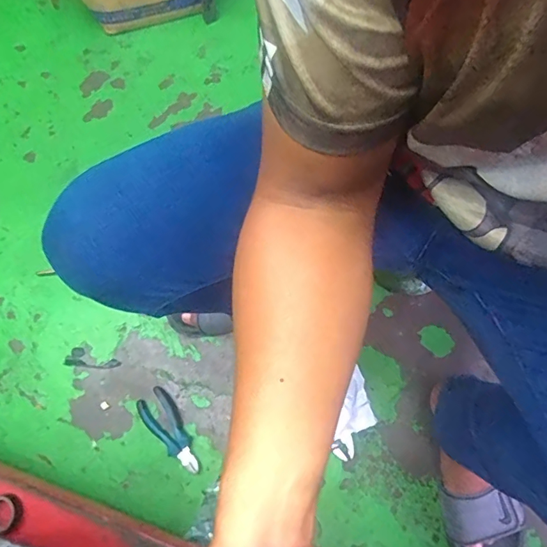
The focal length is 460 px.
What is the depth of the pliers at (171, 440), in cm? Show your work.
Edge pixels: (143, 400), (193, 474)
Actual size across the view ≈ 15.1 cm
Apparent size = sqrt((193 - 143)^2 + (474 - 400)^2) = 89 px
Depth = focal length * actual size / apparent size = 460 * 15.1 / 89 = 78.0 cm
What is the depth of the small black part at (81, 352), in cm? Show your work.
Edge pixels: (65, 358), (121, 363)
Actual size across the view ≈ 10.3 cm
Apparent size = sqrt((121 - 65)^2 + (363 - 358)^2) = 56 px
Depth = focal length * actual size / apparent size = 460 * 10.3 / 56 = 84.6 cm
